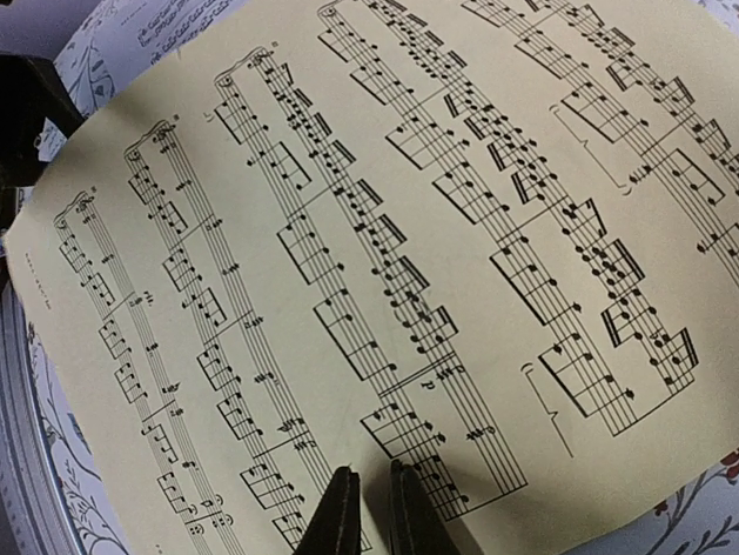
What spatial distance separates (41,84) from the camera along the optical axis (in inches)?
4.85

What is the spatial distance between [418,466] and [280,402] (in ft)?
0.144

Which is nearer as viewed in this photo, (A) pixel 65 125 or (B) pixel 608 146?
(B) pixel 608 146

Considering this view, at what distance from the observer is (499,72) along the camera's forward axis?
0.342 feet

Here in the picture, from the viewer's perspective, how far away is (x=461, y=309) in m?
0.097

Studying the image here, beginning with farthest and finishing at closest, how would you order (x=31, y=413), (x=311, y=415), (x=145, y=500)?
(x=31, y=413) > (x=145, y=500) > (x=311, y=415)

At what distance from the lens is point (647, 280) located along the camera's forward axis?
80 mm

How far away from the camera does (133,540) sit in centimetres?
12.8

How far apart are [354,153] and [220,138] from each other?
0.059 m

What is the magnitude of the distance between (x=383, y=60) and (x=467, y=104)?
0.114 ft

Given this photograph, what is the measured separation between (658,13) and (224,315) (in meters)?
0.176

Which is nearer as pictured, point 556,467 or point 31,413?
point 556,467

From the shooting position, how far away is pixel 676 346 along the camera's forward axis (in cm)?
7.4

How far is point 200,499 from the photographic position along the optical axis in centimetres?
11.7

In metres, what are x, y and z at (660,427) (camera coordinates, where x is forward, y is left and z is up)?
(0.072, -0.068, -0.035)

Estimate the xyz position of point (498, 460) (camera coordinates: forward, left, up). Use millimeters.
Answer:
(87, -31, -44)

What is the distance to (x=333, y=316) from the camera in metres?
0.110

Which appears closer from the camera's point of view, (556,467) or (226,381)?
(556,467)

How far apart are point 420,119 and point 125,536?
0.206 metres

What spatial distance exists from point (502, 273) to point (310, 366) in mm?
57

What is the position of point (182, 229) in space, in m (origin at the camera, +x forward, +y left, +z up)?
(0.137, 0.069, 0.018)

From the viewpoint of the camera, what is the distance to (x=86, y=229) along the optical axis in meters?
0.151

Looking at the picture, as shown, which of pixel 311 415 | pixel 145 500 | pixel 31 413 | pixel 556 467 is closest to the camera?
pixel 556 467
